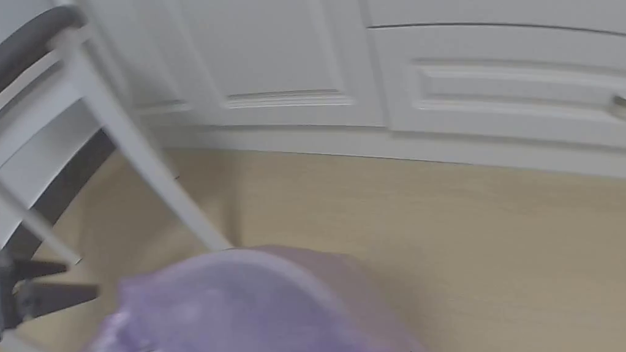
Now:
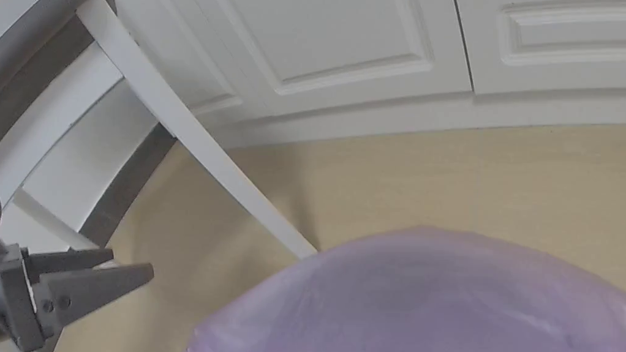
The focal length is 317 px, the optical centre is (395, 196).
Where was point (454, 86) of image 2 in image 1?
[371, 121]
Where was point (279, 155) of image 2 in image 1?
[220, 161]
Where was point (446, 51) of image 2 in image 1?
[364, 90]
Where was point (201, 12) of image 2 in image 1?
[162, 26]
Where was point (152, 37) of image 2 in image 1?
[118, 39]
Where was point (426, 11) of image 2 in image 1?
[348, 55]
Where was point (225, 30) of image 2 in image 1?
[181, 45]
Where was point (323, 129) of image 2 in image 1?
[260, 143]
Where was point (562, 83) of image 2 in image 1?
[465, 129]
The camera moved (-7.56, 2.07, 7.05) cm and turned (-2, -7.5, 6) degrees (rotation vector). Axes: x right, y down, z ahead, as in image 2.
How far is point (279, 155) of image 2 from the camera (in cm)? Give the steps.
In image 1: (220, 161)
Lens distortion: too large to triangulate
Estimated depth ≈ 68.4 cm
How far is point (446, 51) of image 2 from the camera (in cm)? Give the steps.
In image 1: (364, 90)
Lens distortion: too large to triangulate
Estimated depth ≈ 42.5 cm
